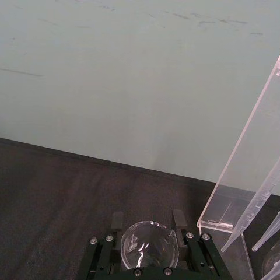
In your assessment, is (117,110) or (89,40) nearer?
(89,40)

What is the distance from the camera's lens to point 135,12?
43.7 centimetres

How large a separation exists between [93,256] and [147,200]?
0.500 feet

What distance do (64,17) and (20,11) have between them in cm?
9.4

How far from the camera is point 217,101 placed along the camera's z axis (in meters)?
0.522

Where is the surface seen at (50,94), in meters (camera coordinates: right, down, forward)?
(-0.227, -0.116, 0.579)

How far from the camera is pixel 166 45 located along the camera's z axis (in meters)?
0.465

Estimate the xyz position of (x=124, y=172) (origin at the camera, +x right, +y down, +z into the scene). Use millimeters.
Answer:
(-20, 42, 299)

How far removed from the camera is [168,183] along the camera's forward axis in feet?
0.967

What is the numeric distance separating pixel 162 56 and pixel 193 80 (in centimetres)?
8.5

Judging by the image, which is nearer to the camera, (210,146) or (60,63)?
(60,63)

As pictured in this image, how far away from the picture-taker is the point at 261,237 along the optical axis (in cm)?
25.1

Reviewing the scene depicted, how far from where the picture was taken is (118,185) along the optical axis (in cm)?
28.0

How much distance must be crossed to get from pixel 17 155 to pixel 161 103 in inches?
13.57

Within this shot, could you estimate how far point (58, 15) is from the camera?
1.517ft

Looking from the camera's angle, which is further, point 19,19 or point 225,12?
point 19,19

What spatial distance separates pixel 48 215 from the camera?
236mm

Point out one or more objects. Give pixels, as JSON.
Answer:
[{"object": "tall acrylic stand", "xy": [256, 152]}, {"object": "small glass beaker", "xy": [150, 247]}]
